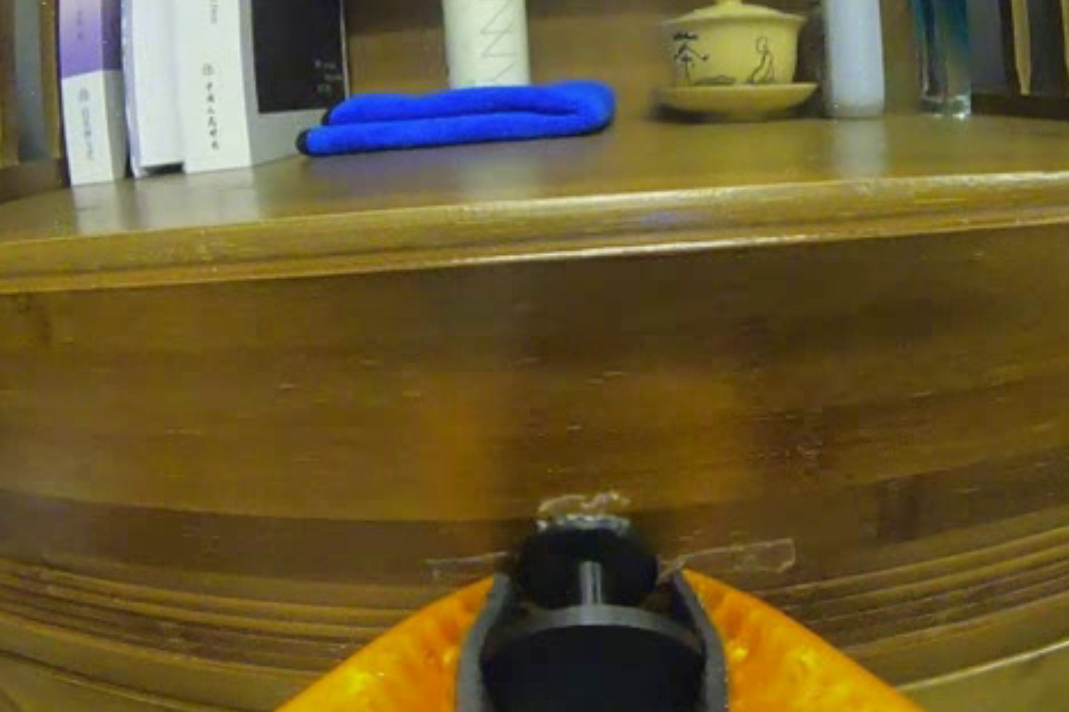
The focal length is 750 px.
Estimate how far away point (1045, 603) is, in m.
0.147
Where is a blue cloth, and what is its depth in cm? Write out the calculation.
Location: (501, 110)
Edge pixels: (321, 127), (613, 103)
Span in pixels = √((613 − 321)² + (127 − 103)²) = 293 px
Actual span ≈ 13.6 cm
Depth = focal length × actual span / span in pixels = 750 × 13.6 / 293 = 34.8 cm
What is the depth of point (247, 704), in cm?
15.0
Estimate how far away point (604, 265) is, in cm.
12.9
